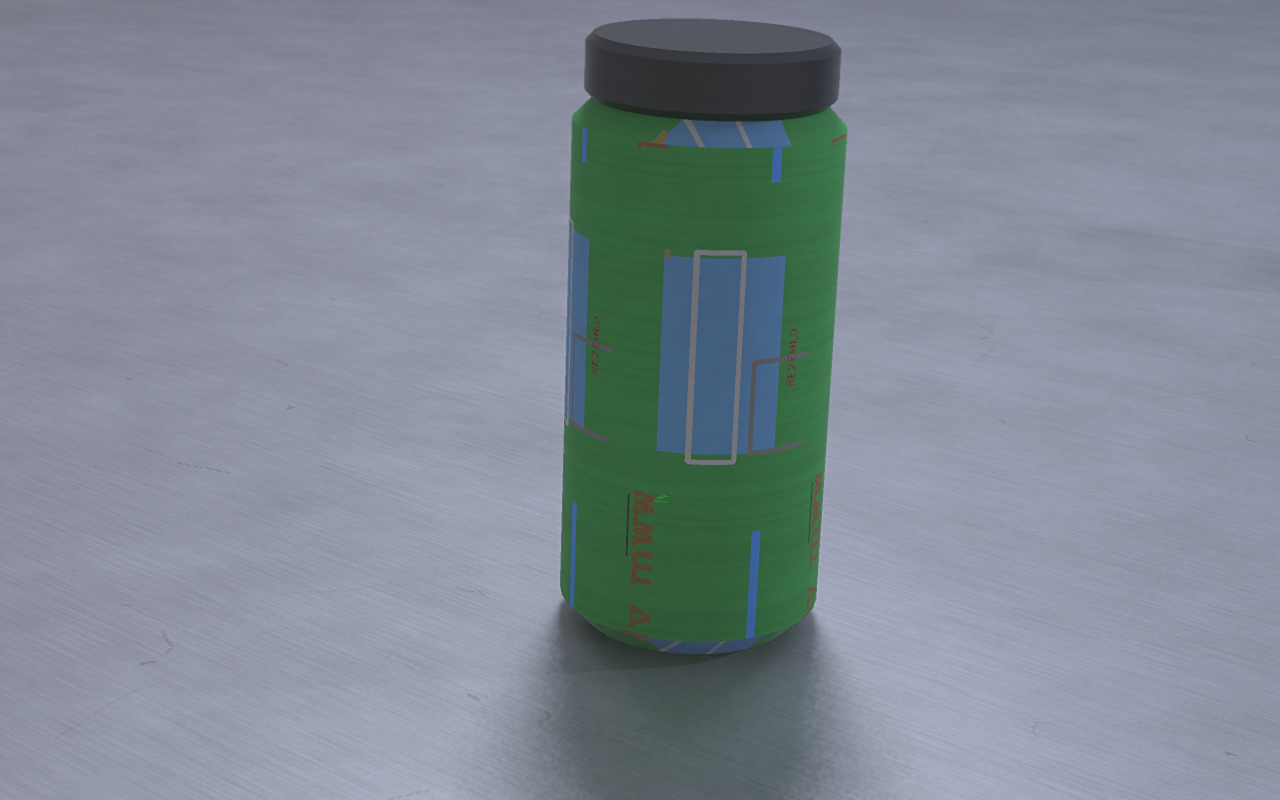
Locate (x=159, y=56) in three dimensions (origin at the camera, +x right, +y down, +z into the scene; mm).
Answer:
(-306, -219, 1324)

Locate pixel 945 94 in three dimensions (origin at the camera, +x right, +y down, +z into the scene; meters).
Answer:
(0.190, -0.190, 1.292)

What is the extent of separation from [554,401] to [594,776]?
0.835 ft

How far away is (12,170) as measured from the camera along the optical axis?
3.233 ft

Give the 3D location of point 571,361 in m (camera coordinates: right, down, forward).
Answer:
(-0.016, -0.009, 0.492)

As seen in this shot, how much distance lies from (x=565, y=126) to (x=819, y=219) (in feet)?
2.252

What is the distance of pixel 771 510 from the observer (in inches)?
19.10

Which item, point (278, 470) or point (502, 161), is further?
point (502, 161)

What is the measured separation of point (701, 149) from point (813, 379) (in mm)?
64

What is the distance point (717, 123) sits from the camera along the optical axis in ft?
1.497

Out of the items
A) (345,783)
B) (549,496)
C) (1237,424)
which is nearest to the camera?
(345,783)

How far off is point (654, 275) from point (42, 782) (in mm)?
169

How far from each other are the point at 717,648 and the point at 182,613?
5.19 inches

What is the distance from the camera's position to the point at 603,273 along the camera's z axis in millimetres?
473

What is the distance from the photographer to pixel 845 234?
92.1 centimetres

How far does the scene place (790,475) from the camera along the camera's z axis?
486 mm

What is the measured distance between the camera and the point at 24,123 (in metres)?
1.097

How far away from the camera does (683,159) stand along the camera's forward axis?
0.455 metres

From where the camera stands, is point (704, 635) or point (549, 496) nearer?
point (704, 635)

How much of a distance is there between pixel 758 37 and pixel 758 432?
91 mm

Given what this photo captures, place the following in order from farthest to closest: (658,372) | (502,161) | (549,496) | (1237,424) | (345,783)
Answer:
(502,161), (1237,424), (549,496), (658,372), (345,783)

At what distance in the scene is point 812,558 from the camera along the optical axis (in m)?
0.504
